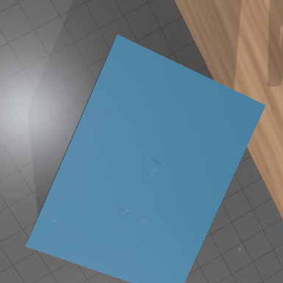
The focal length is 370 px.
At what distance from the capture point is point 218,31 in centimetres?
14.5

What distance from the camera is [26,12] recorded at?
134mm

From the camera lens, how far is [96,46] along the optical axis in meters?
0.14

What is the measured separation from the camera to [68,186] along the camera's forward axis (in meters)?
0.12

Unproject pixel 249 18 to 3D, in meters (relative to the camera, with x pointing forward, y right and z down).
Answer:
(0.146, 0.044, -0.049)

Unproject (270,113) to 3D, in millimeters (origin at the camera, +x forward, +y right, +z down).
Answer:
(153, 54, -12)

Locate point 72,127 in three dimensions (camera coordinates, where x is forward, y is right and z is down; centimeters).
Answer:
(14.2, -2.7, -0.5)

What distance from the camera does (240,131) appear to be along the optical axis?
0.400 ft

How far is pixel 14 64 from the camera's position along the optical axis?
136 mm

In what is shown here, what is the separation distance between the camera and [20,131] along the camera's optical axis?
0.14 m

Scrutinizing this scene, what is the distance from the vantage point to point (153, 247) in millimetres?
124

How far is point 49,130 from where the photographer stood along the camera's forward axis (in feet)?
0.46
